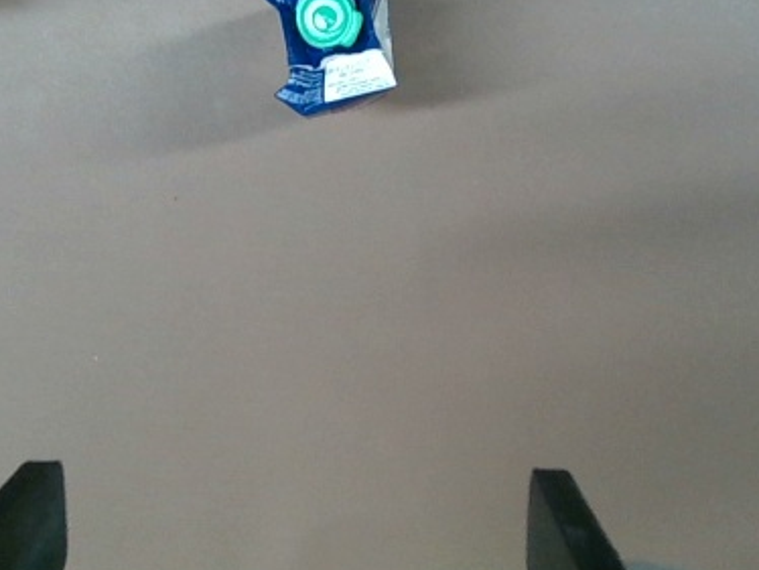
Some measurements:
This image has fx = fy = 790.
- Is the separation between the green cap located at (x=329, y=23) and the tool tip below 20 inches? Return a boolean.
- True
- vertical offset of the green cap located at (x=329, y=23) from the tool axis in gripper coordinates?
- Up by 5.5 inches
